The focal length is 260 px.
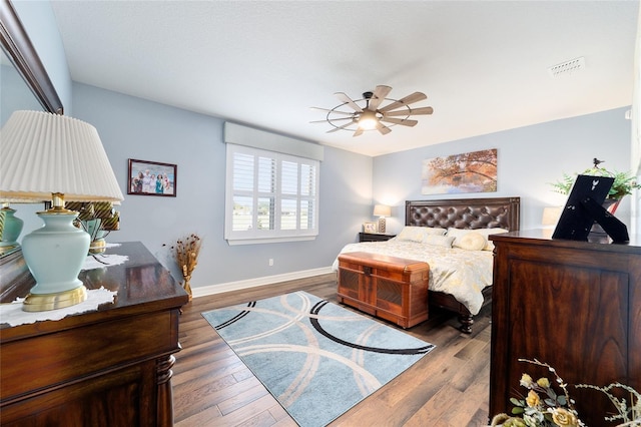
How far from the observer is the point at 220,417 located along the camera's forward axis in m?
1.50

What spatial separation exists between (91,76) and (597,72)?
4.96 metres

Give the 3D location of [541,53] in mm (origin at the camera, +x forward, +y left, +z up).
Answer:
(2152, -1832, 1325)

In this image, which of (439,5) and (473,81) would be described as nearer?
(439,5)

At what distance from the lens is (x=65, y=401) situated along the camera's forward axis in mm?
635

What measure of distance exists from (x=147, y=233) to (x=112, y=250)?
171cm

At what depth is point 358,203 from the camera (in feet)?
18.5

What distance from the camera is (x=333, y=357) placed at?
2109mm

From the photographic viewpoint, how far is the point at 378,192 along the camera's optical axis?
19.0ft

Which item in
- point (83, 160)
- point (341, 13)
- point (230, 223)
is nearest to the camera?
point (83, 160)

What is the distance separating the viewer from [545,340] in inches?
41.1

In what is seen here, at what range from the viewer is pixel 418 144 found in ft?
16.2

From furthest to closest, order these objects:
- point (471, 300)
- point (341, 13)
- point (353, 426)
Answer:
point (471, 300) → point (341, 13) → point (353, 426)

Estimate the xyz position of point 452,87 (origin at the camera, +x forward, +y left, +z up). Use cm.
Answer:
(275, -140, 133)

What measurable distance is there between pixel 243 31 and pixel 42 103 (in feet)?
4.41

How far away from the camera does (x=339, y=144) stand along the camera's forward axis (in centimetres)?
504

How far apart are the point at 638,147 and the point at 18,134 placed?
289 centimetres

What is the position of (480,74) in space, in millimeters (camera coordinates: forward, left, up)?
(2496, -1537, 1334)

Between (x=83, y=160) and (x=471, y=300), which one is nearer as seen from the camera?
(x=83, y=160)

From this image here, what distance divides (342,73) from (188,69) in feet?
4.85

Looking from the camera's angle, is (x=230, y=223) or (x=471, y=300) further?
(x=230, y=223)

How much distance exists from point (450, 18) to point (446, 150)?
3.22 m

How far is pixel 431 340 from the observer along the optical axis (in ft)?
7.97
